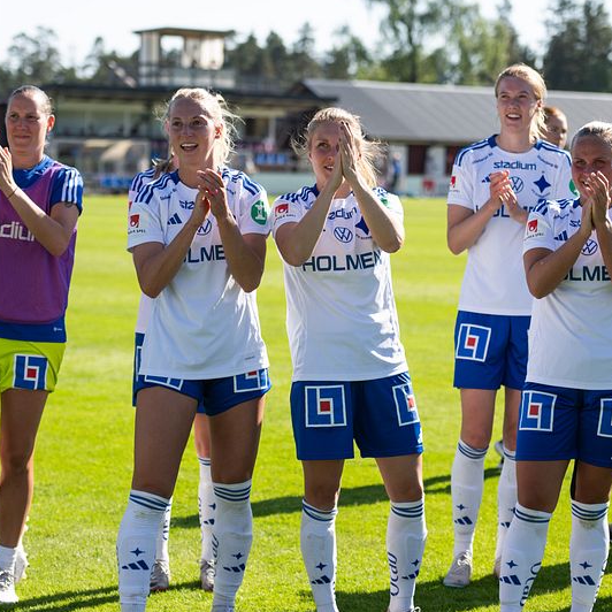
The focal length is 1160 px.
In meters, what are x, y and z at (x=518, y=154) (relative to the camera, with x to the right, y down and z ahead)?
(1.09, -0.77, 5.95)

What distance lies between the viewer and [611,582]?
227 inches

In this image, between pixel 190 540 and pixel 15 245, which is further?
pixel 190 540

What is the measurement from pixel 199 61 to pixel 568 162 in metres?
58.6

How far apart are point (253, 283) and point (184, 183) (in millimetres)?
521

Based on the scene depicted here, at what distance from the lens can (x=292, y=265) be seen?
4767mm

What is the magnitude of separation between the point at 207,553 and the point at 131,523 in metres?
1.20

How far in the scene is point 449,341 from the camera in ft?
44.0

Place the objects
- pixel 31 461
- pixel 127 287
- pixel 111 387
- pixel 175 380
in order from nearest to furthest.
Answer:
pixel 175 380 < pixel 31 461 < pixel 111 387 < pixel 127 287

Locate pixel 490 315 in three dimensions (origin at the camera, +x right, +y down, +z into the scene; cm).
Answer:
(93, 5, 585)

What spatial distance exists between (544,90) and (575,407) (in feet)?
6.30

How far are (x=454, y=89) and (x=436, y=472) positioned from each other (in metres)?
67.2

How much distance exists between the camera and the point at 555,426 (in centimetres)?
469

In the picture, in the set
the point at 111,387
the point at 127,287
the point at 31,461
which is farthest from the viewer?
the point at 127,287

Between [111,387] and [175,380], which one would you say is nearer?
[175,380]

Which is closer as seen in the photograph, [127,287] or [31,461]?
[31,461]

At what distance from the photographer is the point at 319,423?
4.79m

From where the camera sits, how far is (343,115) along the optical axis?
4865 mm

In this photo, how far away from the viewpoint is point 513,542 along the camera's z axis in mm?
4824

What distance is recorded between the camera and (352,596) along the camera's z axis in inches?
217

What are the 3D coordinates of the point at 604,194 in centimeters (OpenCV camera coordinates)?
(115, -43, 446)

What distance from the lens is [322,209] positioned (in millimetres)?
4636

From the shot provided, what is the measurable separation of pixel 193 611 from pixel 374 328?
62.6 inches
